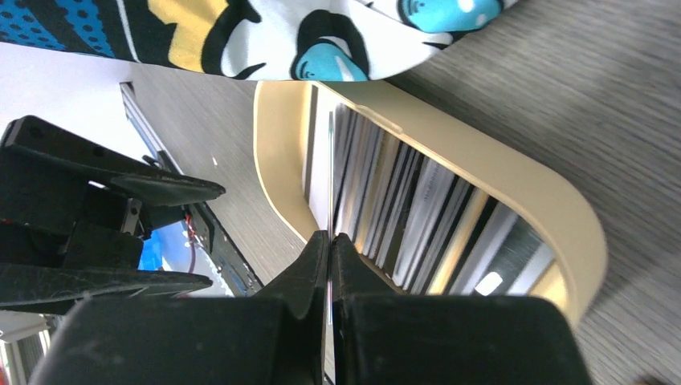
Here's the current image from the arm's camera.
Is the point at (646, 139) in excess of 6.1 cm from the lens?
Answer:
yep
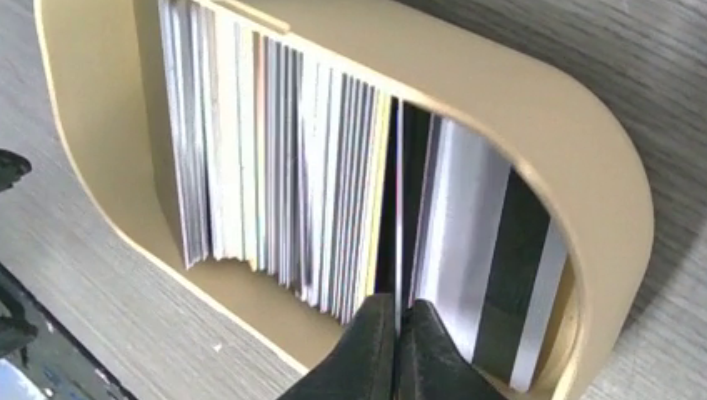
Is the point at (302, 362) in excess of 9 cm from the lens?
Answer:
yep
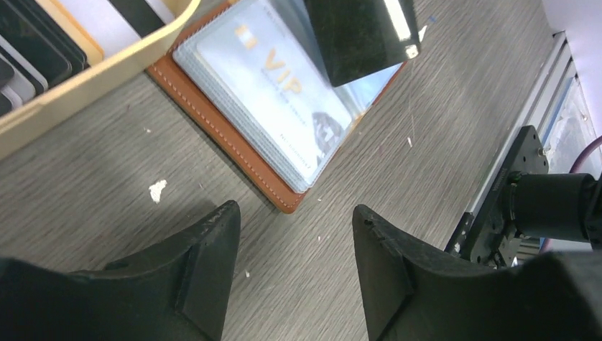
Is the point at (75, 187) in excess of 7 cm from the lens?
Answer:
yep
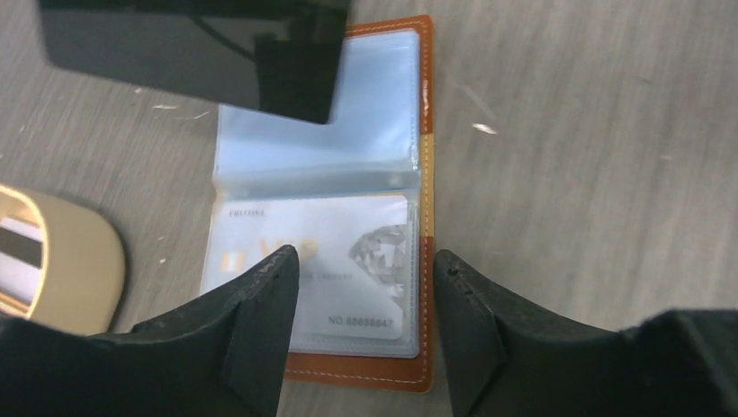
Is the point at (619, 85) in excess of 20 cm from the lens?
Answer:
nope
